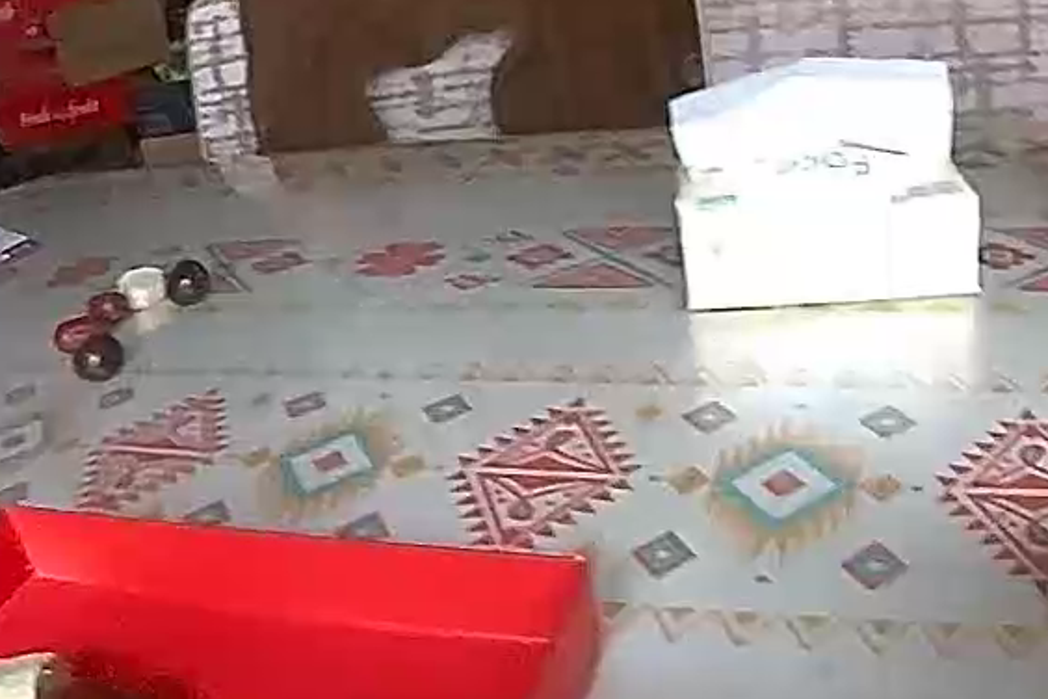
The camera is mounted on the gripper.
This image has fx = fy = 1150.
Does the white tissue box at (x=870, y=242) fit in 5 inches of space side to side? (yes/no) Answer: yes
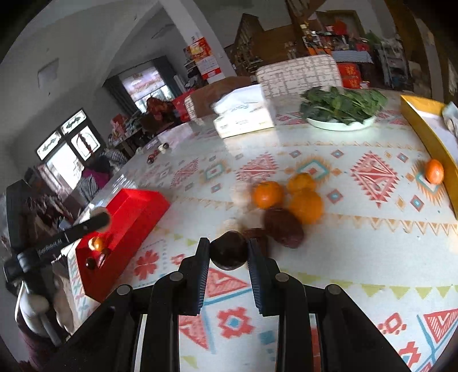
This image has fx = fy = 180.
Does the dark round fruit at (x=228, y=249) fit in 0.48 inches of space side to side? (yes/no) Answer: no
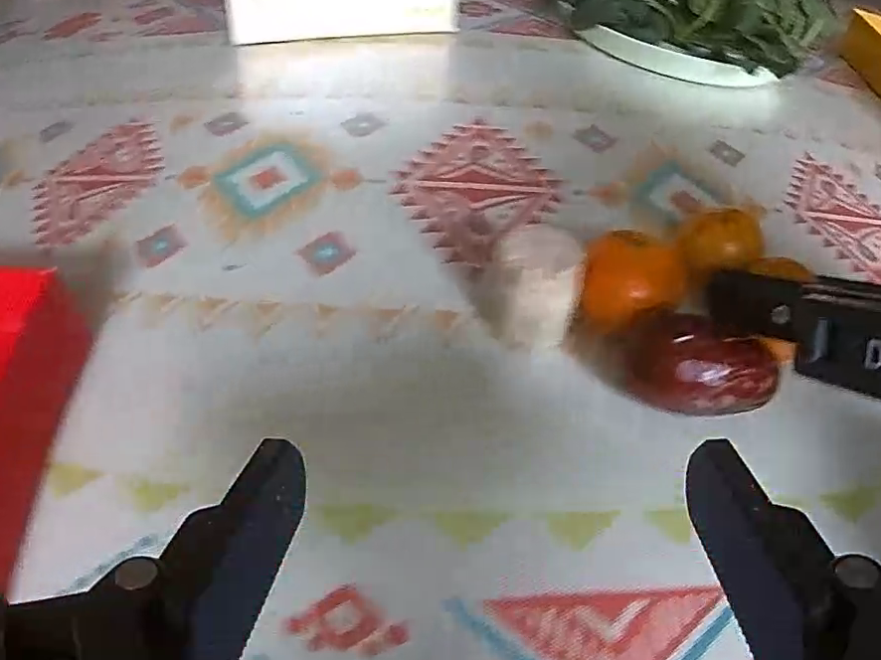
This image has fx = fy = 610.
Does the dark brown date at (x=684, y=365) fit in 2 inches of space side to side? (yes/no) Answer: yes
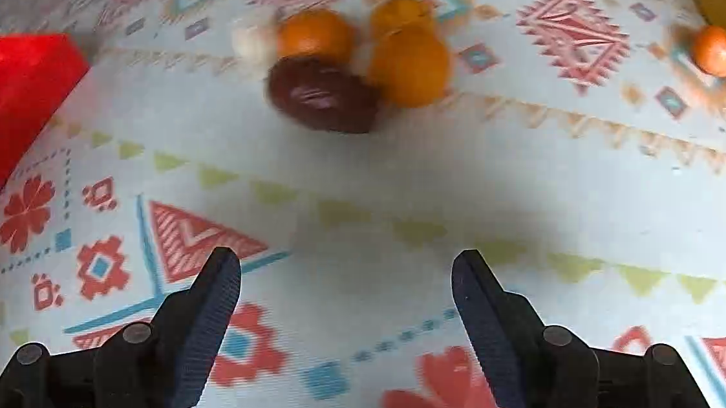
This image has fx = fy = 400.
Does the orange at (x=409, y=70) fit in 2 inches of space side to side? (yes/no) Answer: yes
